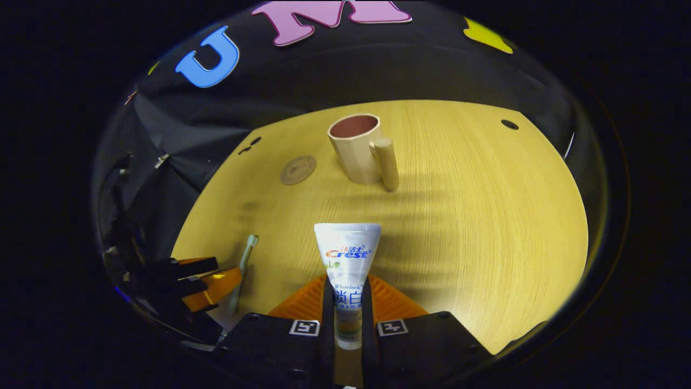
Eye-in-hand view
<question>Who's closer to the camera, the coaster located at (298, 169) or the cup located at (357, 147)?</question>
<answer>the cup</answer>
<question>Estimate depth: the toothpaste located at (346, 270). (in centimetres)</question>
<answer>around 11.6 cm</answer>
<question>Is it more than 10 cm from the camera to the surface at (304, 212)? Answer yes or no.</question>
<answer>yes</answer>
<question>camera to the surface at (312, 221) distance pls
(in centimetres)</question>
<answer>around 26.4 cm</answer>
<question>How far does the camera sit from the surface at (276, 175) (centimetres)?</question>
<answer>around 37.8 cm</answer>
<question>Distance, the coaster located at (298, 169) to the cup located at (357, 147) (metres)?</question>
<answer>around 0.194 m</answer>
